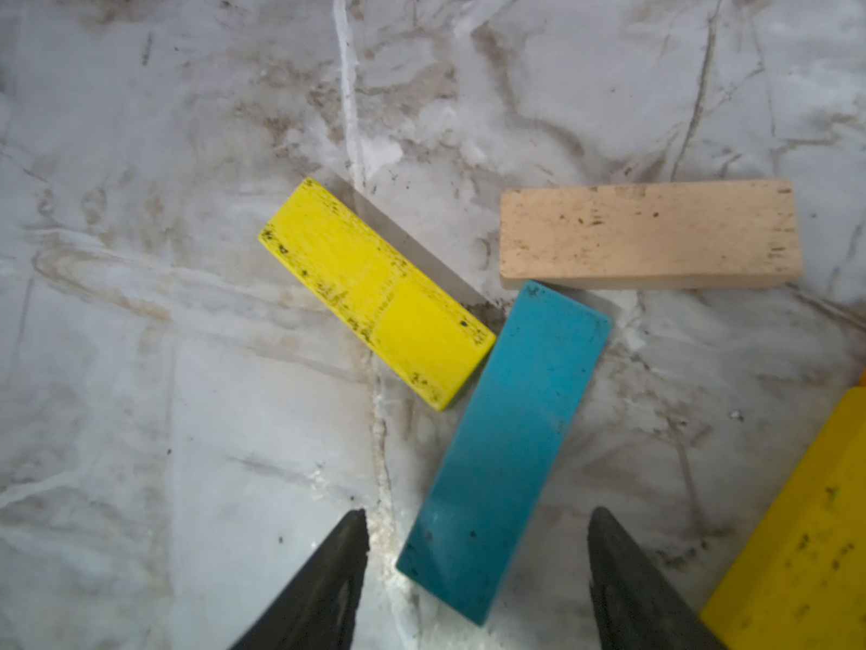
Move the jaws to point at the flat teal-blue wooden plank: how far each way in mm? Reply in plain English.
I'd say 9 mm to the right and 13 mm up.
How far is the flat teal-blue wooden plank from where the picture was taken in mm? Reply in plain English.
Looks like 109 mm.
